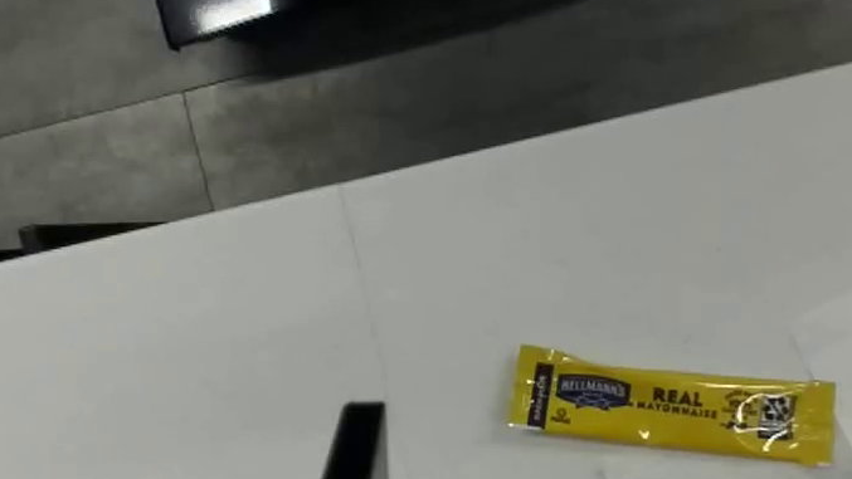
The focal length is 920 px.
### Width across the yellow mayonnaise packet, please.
2.5 centimeters

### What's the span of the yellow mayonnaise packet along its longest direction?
10.9 centimeters

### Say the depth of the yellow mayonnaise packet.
31.2 centimeters

